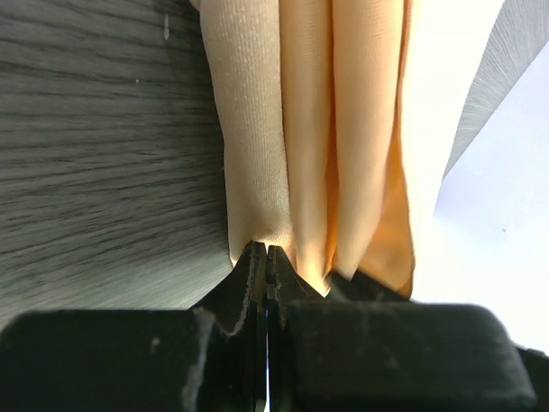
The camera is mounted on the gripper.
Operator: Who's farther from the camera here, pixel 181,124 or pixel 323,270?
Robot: Pixel 323,270 is further.
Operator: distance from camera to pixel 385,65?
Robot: The camera is 0.093 m from pixel 385,65.
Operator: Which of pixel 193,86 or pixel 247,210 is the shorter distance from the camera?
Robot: Pixel 193,86 is nearer the lens.
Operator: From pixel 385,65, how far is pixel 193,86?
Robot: Best guess: 0.051 m.
